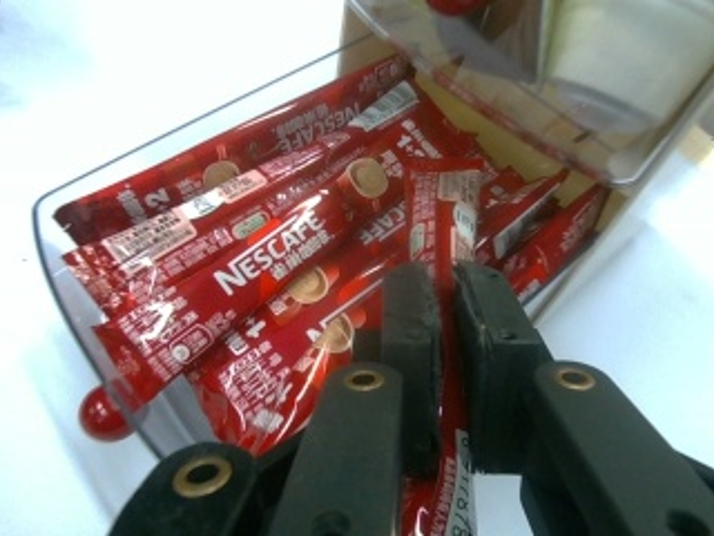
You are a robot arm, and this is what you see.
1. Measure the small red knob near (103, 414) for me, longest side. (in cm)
Roughly 1.5 cm at its longest.
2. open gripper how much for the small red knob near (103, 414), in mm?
Maybe 10 mm.
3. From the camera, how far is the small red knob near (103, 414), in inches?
About 5.4 in.
